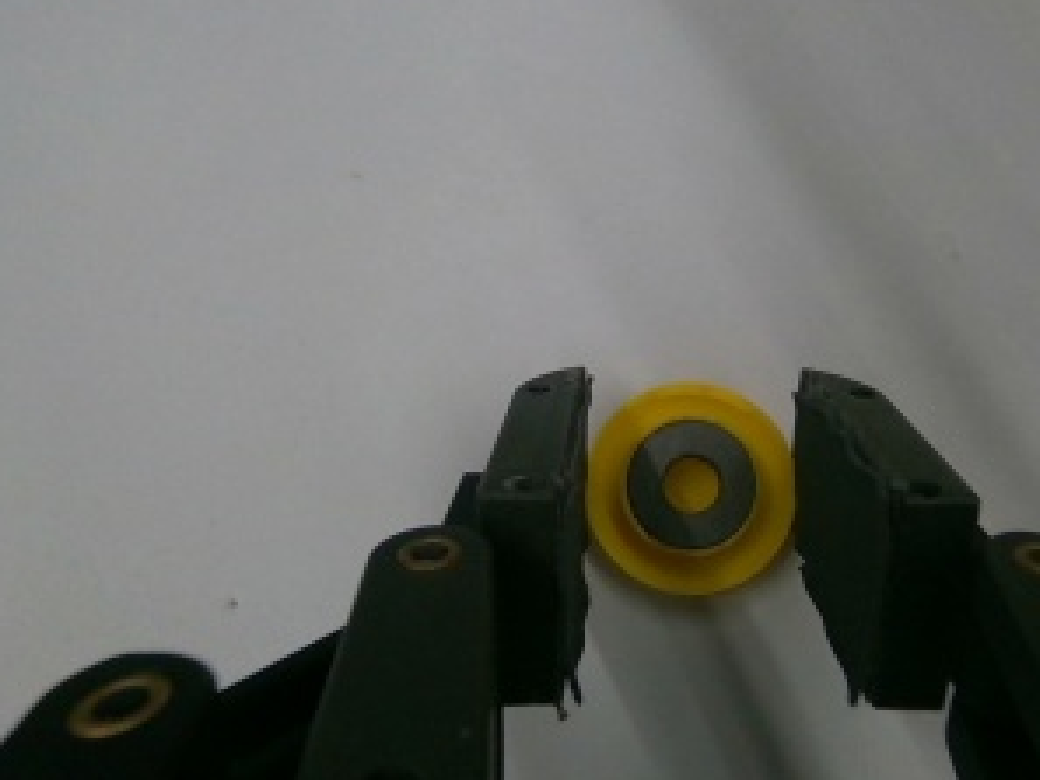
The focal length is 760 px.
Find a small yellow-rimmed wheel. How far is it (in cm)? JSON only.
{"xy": [691, 491], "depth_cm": 9.1}
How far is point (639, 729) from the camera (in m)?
0.102
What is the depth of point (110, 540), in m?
0.111
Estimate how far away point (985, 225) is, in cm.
13.1
